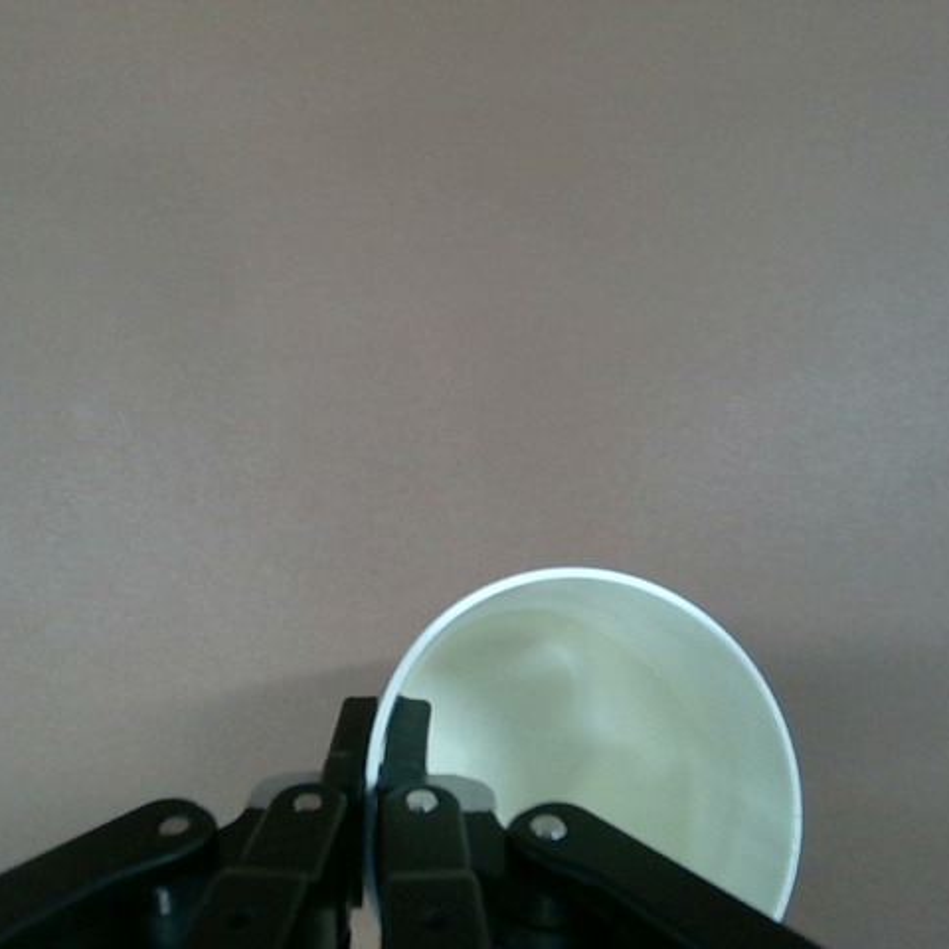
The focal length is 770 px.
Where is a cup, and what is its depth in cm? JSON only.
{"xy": [580, 687], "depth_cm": 19.8}
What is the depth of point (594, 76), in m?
0.297
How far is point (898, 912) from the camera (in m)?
0.246
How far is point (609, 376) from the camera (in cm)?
27.6
